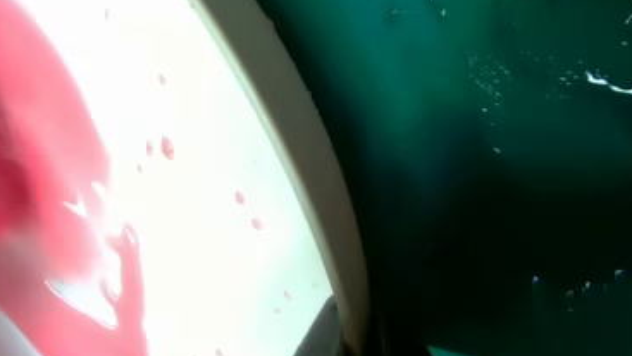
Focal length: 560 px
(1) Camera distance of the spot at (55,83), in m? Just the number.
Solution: 0.128
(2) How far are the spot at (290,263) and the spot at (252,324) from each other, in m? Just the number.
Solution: 0.022
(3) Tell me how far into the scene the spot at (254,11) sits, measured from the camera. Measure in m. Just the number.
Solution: 0.089
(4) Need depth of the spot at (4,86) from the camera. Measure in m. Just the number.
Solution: 0.142
